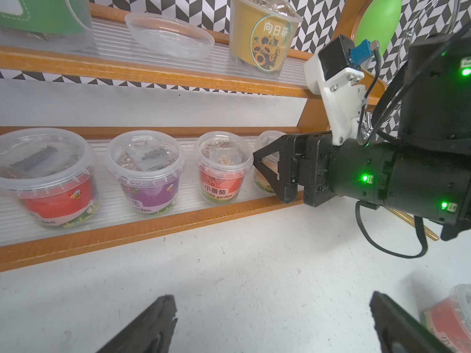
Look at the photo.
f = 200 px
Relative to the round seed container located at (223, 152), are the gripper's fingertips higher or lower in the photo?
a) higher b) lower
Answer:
b)
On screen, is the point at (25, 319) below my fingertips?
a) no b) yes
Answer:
b)
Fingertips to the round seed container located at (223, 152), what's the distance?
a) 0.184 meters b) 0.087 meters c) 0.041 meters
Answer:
a)
